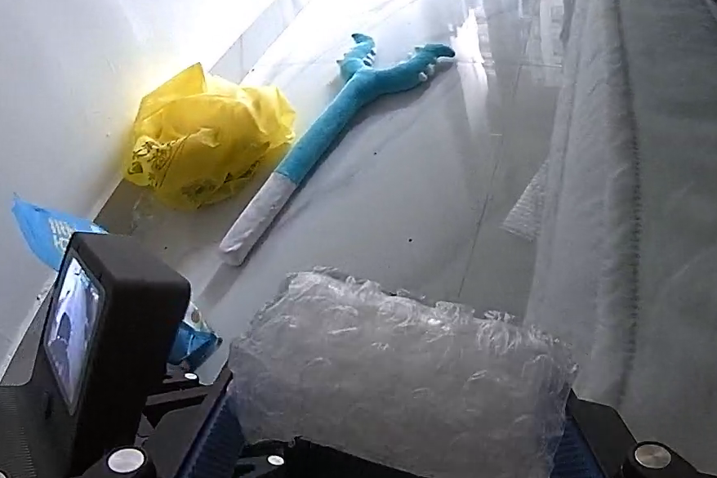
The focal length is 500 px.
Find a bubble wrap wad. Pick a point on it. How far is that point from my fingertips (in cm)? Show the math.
Where the fingertips would meet: at (393, 366), depth ~ 12.9 cm
Bubble wrap wad: at (446, 393), depth ~ 9.1 cm
Ahead = object depth - fingertip depth = 9.1 - 12.9 = -3.8 cm
Right of the fingertips ~ 1.0 cm
Down from the fingertips ~ -0.5 cm
Total distance = sqrt(ahead**2 + right**2 + down**2) = sqrt((-3.8)**2 + 1.0**2 + (-0.5)**2) = 4.0 cm
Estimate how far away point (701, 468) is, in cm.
12.7
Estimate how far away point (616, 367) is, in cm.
16.7
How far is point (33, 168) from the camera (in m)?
0.74
